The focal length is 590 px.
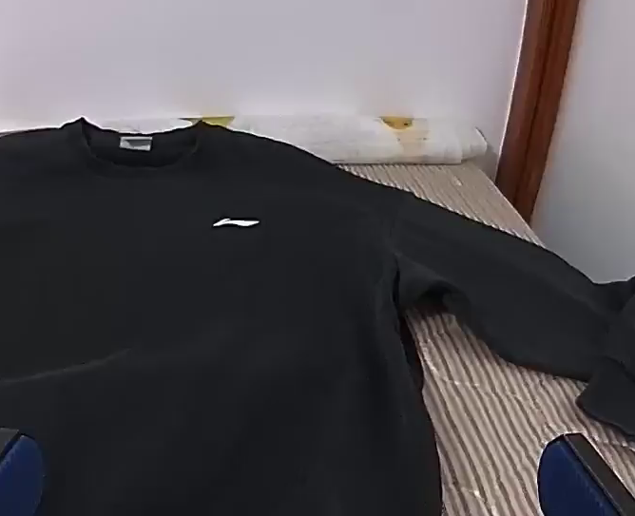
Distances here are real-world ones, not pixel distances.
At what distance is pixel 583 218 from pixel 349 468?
53.4cm

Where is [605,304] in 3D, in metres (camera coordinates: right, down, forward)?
(0.287, 0.045, 0.536)

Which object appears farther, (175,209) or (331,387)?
(175,209)

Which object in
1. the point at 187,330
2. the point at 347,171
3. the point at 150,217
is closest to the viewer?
the point at 187,330

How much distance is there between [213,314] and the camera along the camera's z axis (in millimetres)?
467

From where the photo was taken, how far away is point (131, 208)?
0.584m

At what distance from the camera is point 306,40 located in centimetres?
69.4

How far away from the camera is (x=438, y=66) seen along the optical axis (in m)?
0.745

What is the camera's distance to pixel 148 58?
2.187ft

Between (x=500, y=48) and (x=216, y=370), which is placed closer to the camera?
(x=216, y=370)

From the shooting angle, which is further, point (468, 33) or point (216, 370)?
point (468, 33)

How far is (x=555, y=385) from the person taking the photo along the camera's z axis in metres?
0.455

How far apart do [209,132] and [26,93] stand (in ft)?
0.807

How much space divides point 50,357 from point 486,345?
0.355 metres

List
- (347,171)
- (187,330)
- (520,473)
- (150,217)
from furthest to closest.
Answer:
(347,171), (150,217), (187,330), (520,473)

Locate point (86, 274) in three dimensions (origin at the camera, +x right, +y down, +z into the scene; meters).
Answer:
(-0.205, 0.014, 0.495)

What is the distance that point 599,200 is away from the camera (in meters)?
0.685

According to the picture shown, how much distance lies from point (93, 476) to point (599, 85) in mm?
688

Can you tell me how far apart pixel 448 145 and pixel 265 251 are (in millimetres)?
326

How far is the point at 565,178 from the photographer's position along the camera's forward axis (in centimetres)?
75.0

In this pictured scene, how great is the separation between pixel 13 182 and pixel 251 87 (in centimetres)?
31.2

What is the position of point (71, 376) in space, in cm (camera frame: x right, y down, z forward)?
(-17.5, 8.5, 38.9)

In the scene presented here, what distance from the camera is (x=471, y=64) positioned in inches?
29.58
